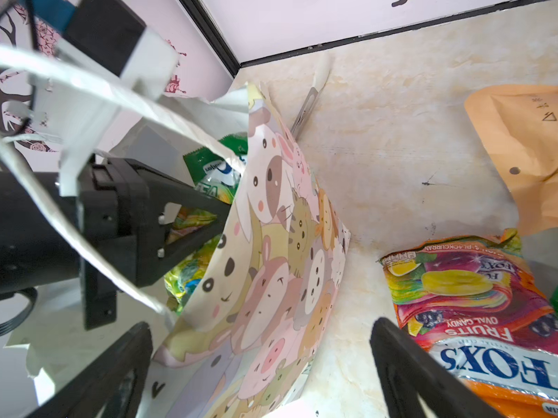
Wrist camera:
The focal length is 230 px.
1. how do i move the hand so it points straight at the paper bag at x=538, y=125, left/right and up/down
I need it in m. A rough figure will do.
Right: 0.26 metres / up: 0.05 metres.
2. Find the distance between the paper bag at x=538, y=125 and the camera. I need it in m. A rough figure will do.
0.21 metres.
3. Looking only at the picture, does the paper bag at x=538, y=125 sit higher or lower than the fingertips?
Higher.
